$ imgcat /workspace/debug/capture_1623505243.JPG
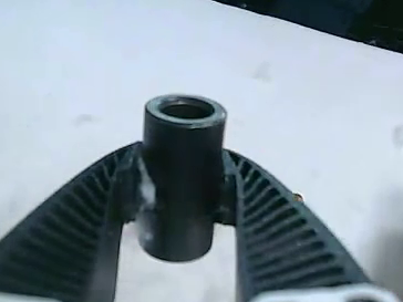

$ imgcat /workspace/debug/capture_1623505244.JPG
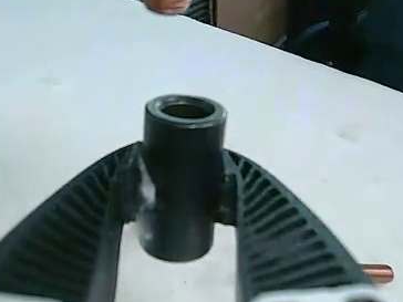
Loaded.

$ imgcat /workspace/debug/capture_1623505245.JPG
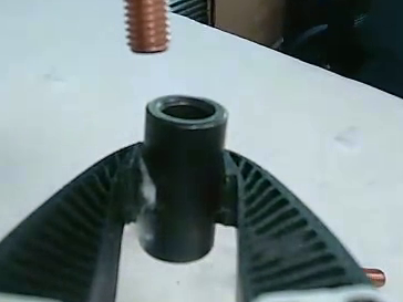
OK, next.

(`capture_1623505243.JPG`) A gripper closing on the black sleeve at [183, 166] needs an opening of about 0.8 in.
